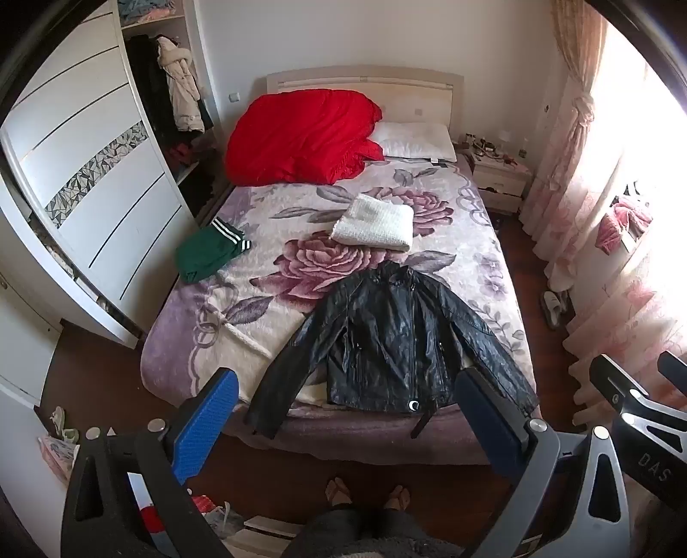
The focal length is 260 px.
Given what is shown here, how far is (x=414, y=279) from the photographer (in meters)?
0.685

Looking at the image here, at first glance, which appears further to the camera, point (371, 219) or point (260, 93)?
point (260, 93)

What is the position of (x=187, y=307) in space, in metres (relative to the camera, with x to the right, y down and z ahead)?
(-0.480, 0.061, 0.710)

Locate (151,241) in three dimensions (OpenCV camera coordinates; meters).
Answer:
(-0.962, -0.230, 1.052)

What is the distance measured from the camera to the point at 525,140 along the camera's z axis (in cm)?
117.8

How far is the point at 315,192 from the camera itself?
3.324ft

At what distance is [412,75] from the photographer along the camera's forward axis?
3.519ft

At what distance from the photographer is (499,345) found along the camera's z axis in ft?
1.830

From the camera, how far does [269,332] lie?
0.626m

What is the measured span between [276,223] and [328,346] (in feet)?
1.730

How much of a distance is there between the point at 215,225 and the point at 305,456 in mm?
869

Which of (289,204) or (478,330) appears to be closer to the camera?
(478,330)

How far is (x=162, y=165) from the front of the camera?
1.030m

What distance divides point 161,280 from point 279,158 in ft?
2.851

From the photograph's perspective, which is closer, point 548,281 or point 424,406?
point 424,406

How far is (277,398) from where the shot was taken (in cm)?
50.5

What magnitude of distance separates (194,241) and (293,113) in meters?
0.742

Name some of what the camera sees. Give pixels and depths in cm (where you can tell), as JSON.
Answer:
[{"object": "red quilt", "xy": [301, 137], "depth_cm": 101.7}, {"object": "white pillow", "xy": [414, 142], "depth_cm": 116.5}, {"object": "black leather jacket", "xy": [391, 344], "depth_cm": 57.9}, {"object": "folded white knitted garment", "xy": [374, 223], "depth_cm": 77.3}, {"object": "bed", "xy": [206, 326], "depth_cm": 65.9}, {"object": "white wardrobe", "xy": [86, 172]}]
